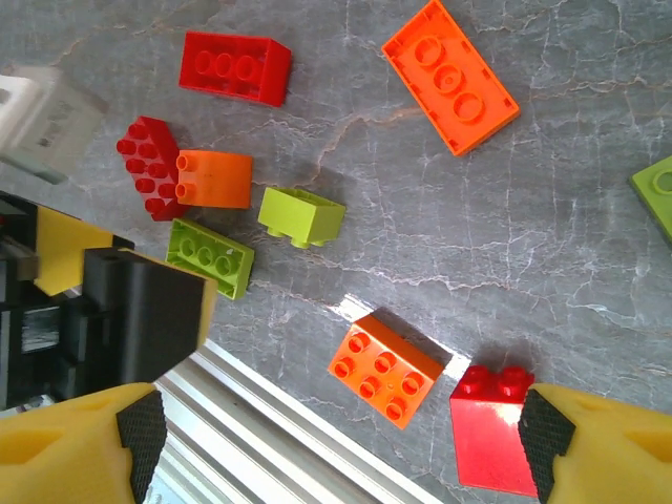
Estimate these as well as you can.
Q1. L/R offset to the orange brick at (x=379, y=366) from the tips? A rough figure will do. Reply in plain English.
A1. The left-right offset of the orange brick at (x=379, y=366) with respect to the end effector is 19 millimeters right.

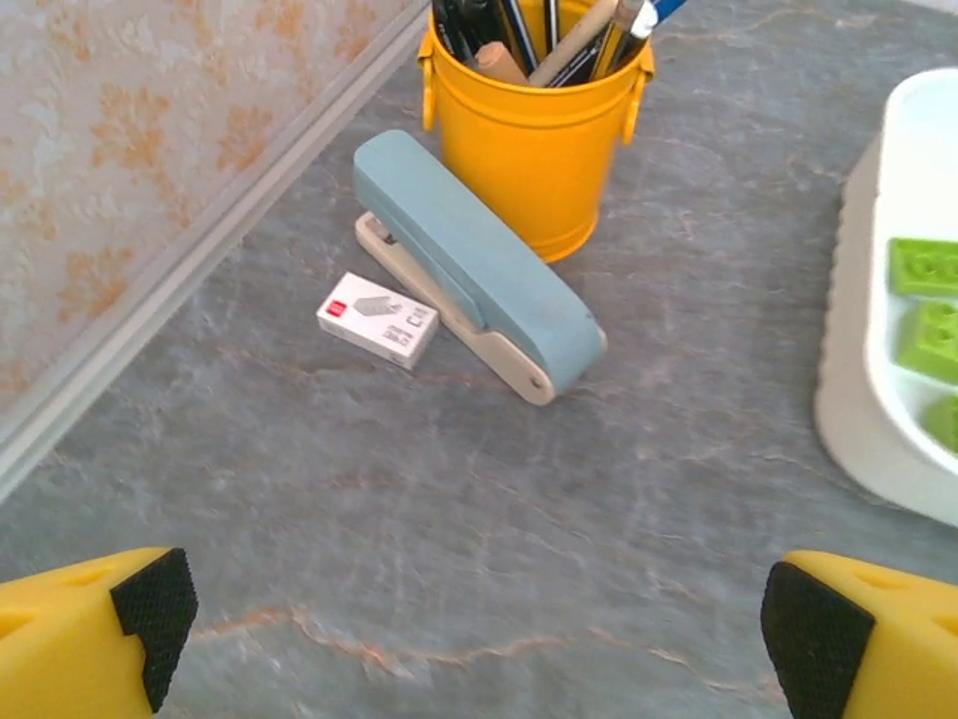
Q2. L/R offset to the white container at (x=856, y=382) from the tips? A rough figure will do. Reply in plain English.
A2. The left-right offset of the white container at (x=856, y=382) with respect to the end effector is 156 millimeters right.

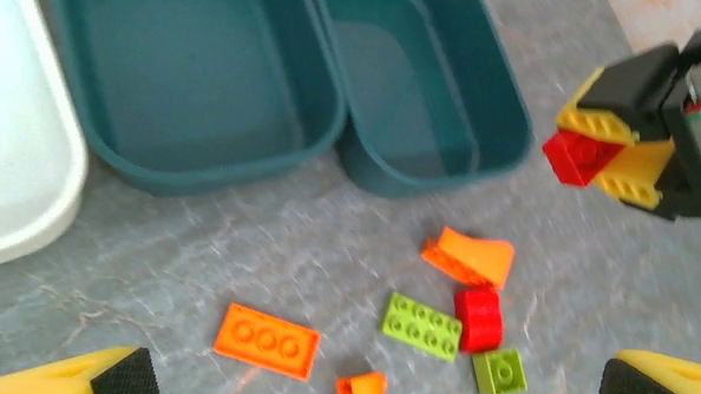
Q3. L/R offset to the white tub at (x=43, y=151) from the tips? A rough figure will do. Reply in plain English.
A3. The left-right offset of the white tub at (x=43, y=151) with respect to the end effector is 217 millimeters left.

